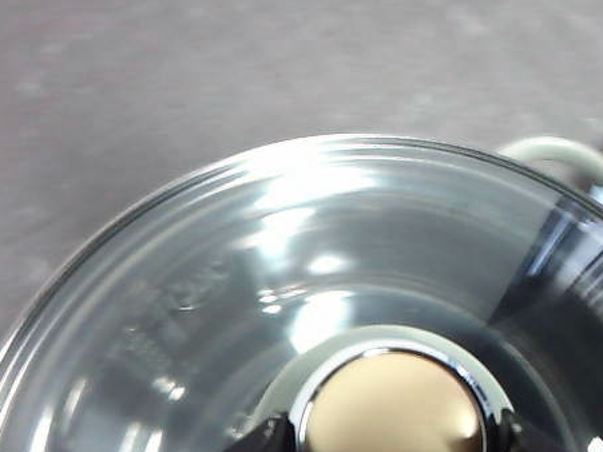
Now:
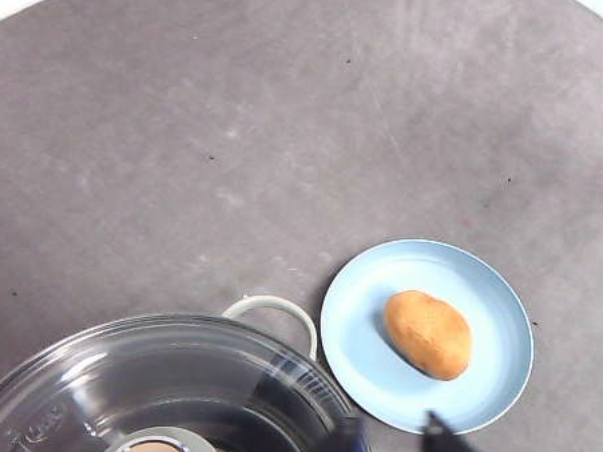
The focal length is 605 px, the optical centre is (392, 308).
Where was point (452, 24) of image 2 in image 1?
out of view
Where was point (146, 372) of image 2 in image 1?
[361, 232]
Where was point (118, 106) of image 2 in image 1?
out of view
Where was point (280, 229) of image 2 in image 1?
[534, 75]
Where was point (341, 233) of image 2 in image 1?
out of view
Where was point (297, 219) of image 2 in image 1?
[560, 65]
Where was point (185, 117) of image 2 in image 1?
out of view
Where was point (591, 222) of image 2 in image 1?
out of view
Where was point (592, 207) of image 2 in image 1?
out of view
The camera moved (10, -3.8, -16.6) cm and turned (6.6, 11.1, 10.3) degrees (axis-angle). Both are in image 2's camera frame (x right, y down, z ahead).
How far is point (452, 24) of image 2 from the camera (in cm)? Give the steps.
Same point in image 1: out of view, so can't triangulate
Depth ≈ 80.3 cm
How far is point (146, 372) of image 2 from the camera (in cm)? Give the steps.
Same point in image 1: (361, 232)
Lens distortion: small
With the camera's turn undone = (361, 232) rotated by (-6.6, -11.1, -10.3) degrees = (235, 318)
Disparity in x = 235 - 146 = 89 px
Pixels from centre = 235 - 392 = -157 px
Depth = (focal length × move right - pixels from centre × move ahead) / disparity = (605 × 10 - (-157) × (-16.6)) / 89 = (6050 - 2606.2) / 89 = 3443.8 / 89 = 38.7 cm
